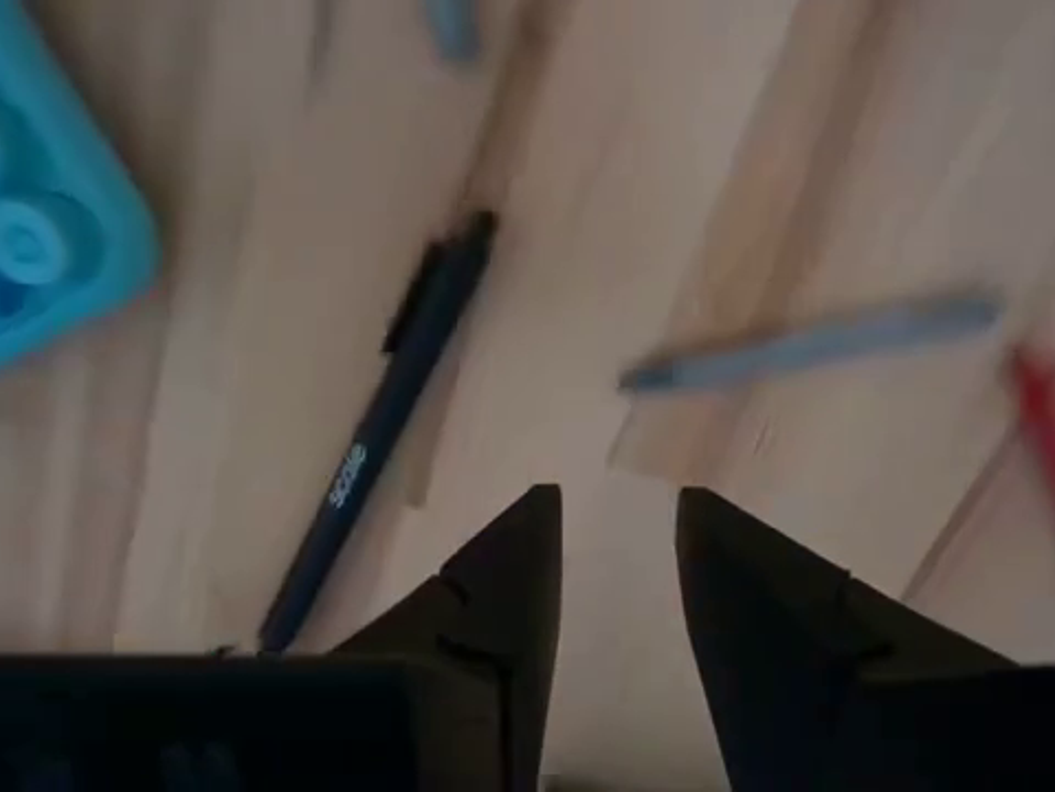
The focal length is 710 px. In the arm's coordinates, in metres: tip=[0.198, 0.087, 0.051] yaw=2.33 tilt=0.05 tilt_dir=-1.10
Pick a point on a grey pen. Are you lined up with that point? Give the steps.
Grey pen: pixel (937, 320)
Spot straight below the gripper: (622, 387)
Offset right in the picture ~ 0.073 m
Offset up in the picture ~ 0.017 m
Picture right, in the arm's axes = (cos(yaw), sin(yaw)) = (cos(2.33), sin(2.33)) = (-0.688, 0.725)
Picture up, in the arm's axes = (-sin(yaw), cos(yaw)) = (-0.725, -0.688)
Move = offset right * picture right + offset up * picture up = 0.073 * (-0.688, 0.725) + 0.017 * (-0.725, -0.688) = (-0.063, 0.041) m
Target = tip + move = (0.198, 0.087) + (-0.063, 0.041) = (0.135, 0.128) m
Length of the move = sqrt((-0.063)**2 + 0.041**2) = 0.075 m
Lined up (within 0.02 m)? 0.075 >= 0.02, so no
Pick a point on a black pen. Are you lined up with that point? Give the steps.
Black pen: pixel (458, 256)
Spot straight below the gripper: (622, 387)
Offset right in the picture ~ -0.038 m
Offset up in the picture ~ 0.033 m
Picture right, in the arm's axes = (cos(yaw), sin(yaw)) = (cos(2.33), sin(2.33)) = (-0.688, 0.725)
Picture up, in the arm's axes = (-sin(yaw), cos(yaw)) = (-0.725, -0.688)
Move = offset right * picture right + offset up * picture up = -0.038 * (-0.688, 0.725) + 0.033 * (-0.725, -0.688) = (0.002, -0.050) m
Target = tip + move = (0.198, 0.087) + (0.002, -0.050) = (0.200, 0.037) m
Length of the move = sqrt(0.002**2 + (-0.050)**2) = 0.050 m
Lined up (within 0.02 m)? 0.050 >= 0.02, so no
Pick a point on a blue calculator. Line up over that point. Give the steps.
Blue calculator: pixel (7, 240)
Spot straight below the gripper: (622, 387)
Offset right in the picture ~ -0.119 m
Offset up in the picture ~ 0.040 m
Picture right, in the arm's axes = (cos(yaw), sin(yaw)) = (cos(2.33), sin(2.33)) = (-0.688, 0.725)
Picture up, in the arm's axes = (-sin(yaw), cos(yaw)) = (-0.725, -0.688)
Move = offset right * picture right + offset up * picture up = -0.119 * (-0.688, 0.725) + 0.040 * (-0.725, -0.688) = (0.053, -0.114) m
Target = tip + move = (0.198, 0.087) + (0.053, -0.114) = (0.251, -0.027) m
Length of the move = sqrt(0.053**2 + (-0.114)**2) = 0.126 m
Lined up to begin with (within 0.02 m)? 0.126 >= 0.02, so no
